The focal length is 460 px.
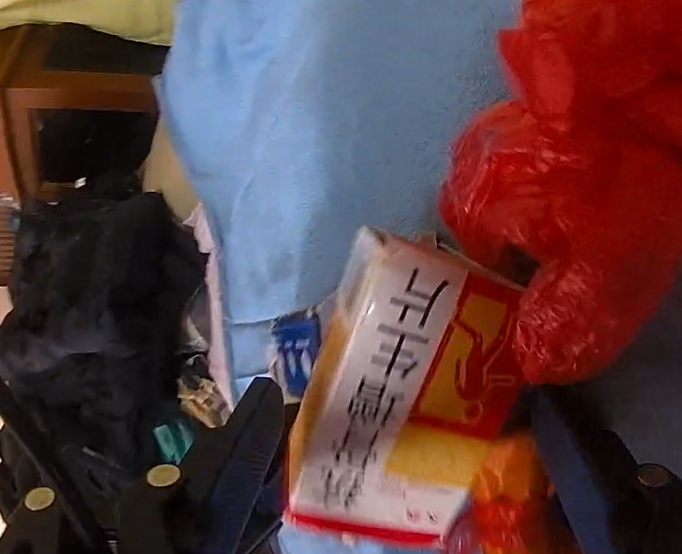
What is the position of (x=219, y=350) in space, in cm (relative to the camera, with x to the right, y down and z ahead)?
(-17.6, 10.6, 64.1)

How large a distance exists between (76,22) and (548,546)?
3.775ft

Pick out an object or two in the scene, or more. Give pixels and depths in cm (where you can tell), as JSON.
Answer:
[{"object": "wooden cabinet", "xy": [45, 109], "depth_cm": 81.3}, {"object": "orange scrap", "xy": [530, 549], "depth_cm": 10.9}, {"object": "red plastic bag", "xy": [612, 139]}]

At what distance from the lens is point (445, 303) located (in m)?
0.097

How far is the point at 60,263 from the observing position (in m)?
0.735

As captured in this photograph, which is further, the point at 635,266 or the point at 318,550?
the point at 318,550

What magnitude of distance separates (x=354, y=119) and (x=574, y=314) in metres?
0.193

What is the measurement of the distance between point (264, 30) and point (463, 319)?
422 mm

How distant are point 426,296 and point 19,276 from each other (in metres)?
1.169

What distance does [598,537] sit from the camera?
64mm

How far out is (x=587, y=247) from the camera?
0.074 metres

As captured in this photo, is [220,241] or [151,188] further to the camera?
[151,188]

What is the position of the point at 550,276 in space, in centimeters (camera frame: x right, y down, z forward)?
(4.0, 0.0, 8.2)

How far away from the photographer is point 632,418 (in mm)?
104

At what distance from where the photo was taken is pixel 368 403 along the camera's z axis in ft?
0.341

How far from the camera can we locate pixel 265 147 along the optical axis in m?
0.391

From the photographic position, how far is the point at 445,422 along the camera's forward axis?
0.107 metres

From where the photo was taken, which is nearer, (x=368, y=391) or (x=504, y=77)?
(x=368, y=391)
